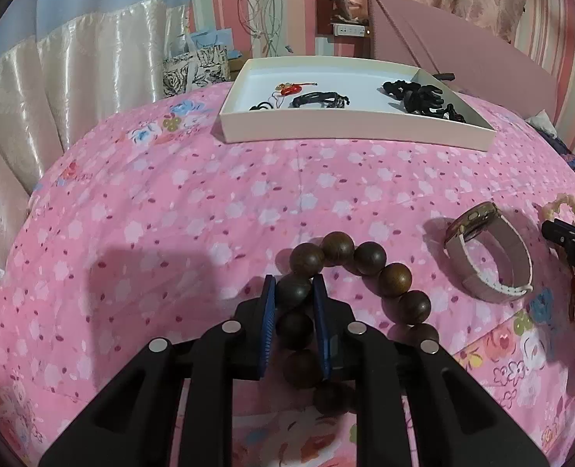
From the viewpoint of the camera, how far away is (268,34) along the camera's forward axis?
78.9cm

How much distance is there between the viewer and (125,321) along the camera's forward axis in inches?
4.60

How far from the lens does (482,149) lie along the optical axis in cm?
21.9

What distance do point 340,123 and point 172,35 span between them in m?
1.052

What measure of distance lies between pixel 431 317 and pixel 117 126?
17.84 inches

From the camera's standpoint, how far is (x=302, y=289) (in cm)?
11.1

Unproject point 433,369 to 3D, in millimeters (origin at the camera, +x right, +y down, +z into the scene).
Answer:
(41, 39, 51)

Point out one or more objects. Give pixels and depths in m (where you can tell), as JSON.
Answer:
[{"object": "dark wooden bead bracelet", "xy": [371, 256]}, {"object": "shallow white rectangular tray", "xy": [352, 126], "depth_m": 0.212}, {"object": "pink floral bedspread", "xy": [177, 217], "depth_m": 0.167}, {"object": "beige-strap watch", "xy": [491, 256], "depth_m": 0.133}]

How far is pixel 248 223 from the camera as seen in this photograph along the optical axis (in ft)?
0.533

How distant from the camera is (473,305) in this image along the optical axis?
11.4 cm

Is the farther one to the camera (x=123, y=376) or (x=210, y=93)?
(x=210, y=93)

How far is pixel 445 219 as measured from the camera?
15.7 cm

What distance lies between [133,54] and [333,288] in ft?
2.038

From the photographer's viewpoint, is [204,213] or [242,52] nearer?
[204,213]

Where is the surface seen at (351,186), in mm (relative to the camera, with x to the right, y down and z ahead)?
(50, -37, 181)

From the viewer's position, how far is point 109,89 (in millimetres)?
353

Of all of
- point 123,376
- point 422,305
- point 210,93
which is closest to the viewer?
point 123,376

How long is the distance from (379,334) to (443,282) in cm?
8.8
